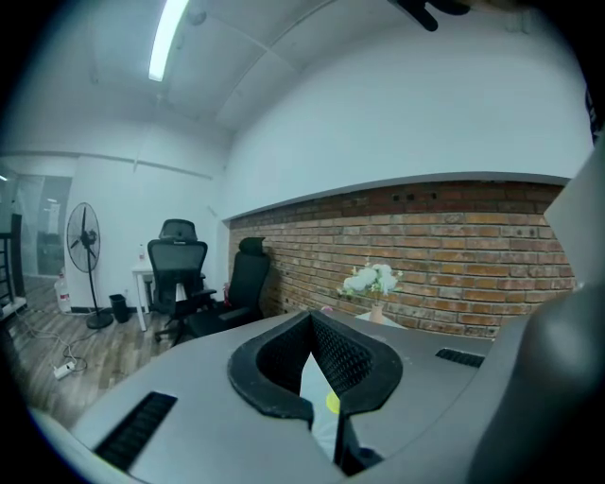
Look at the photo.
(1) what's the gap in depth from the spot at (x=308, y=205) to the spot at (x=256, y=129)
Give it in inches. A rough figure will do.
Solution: 18
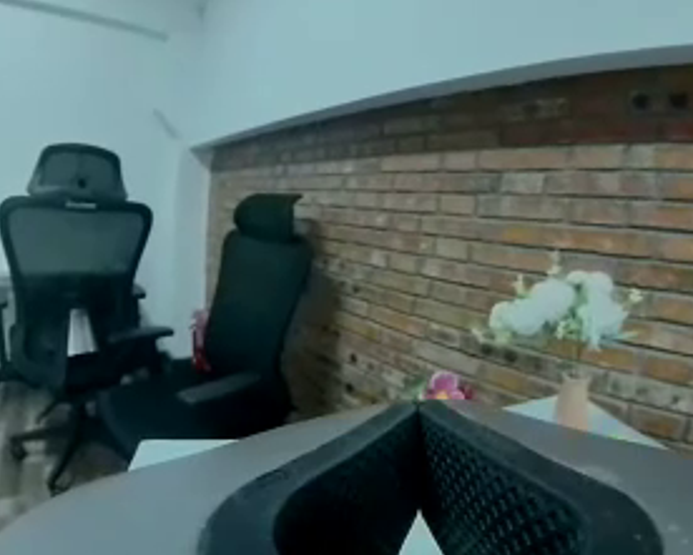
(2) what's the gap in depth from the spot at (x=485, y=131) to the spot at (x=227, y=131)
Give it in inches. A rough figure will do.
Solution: 35
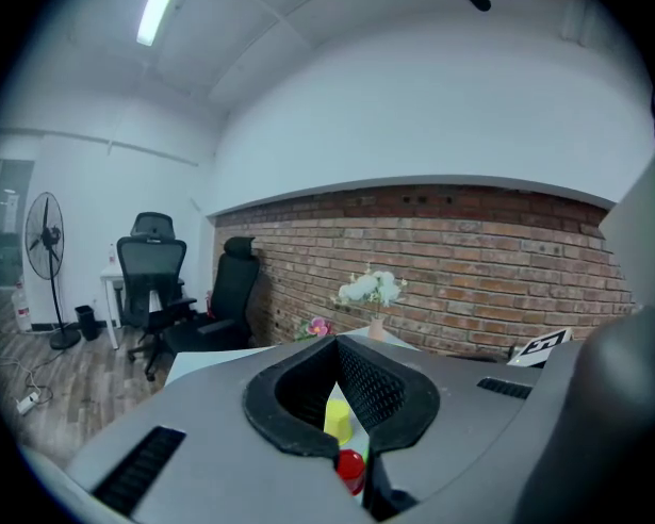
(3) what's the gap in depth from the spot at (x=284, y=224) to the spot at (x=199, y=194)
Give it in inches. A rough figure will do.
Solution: 26
